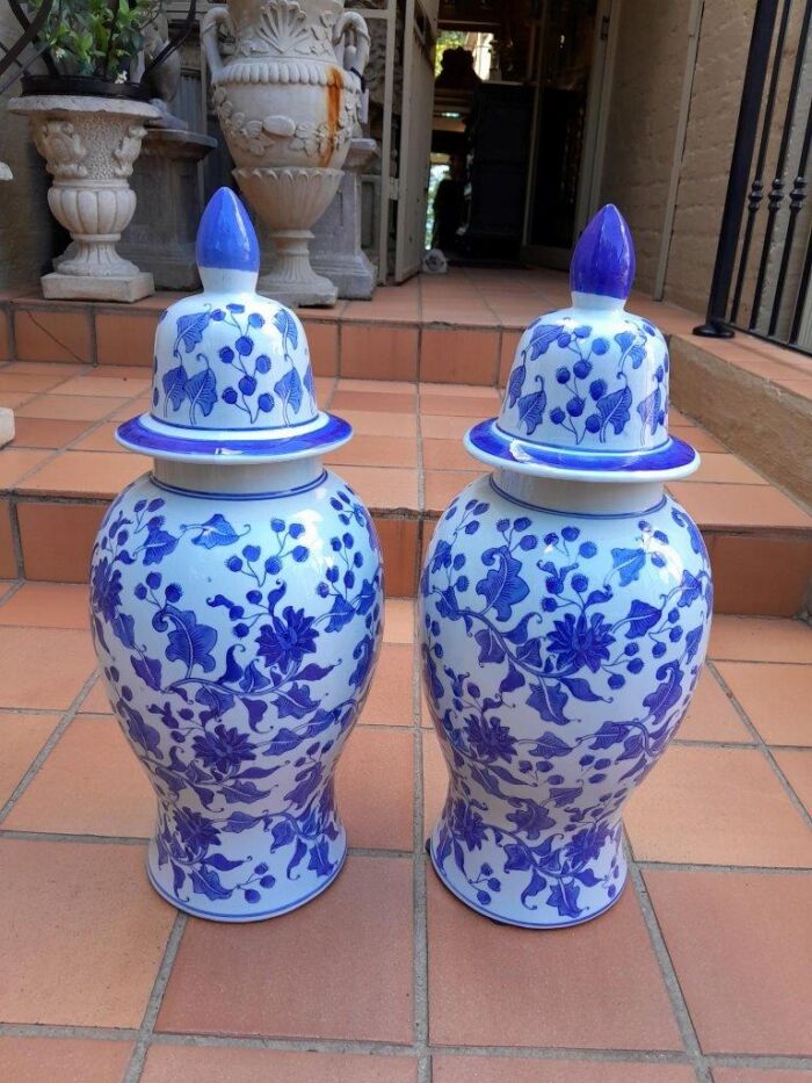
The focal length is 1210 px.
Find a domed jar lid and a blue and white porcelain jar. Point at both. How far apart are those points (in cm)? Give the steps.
Domed jar lid: at (232, 362), depth ~ 97.8 cm
Blue and white porcelain jar: at (236, 600), depth ~ 98.3 cm
Offset across the image ~ 19.2 cm
Depth offset = 98.3 - 97.8 = 0.5 cm
Total distance = sqrt(offset across the image**2 + depth offset**2) = sqrt(19.2**2 + 0.5**2) = 19.2 cm
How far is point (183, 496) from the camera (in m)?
1.013
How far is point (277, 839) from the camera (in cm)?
113.4
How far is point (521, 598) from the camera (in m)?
0.997
